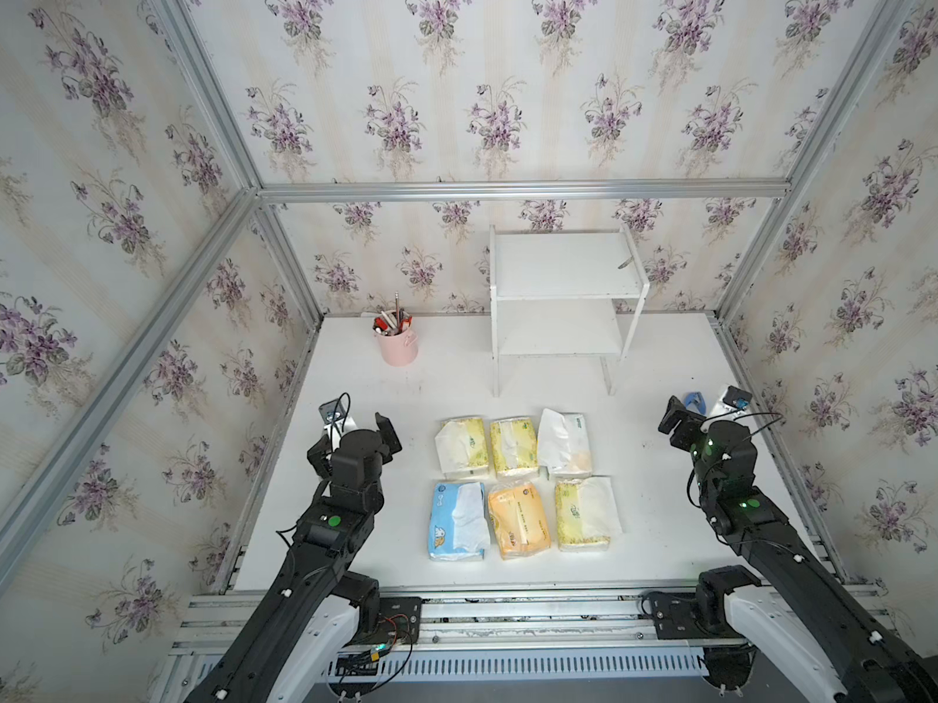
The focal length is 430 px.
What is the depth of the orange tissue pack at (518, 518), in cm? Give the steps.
Real span ≈ 14.1 cm
Endpoints: (509, 481), (528, 554)
Span in the image = √((528 - 509)² + (554 - 481)²) = 75 px
Depth = focal length × real span / span in the image = 430 × 14.1 / 75 = 80.8 cm
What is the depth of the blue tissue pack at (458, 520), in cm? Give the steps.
Real span ≈ 11.4 cm
Endpoints: (428, 520), (488, 520)
Span in the image = 488 - 428 = 60 px
Depth = focal length × real span / span in the image = 430 × 11.4 / 60 = 81.7 cm
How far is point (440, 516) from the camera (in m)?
0.814
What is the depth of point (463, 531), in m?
0.791
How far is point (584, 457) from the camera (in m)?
0.899
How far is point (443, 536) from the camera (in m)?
0.790
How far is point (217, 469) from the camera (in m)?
0.851
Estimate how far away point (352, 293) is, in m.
1.203
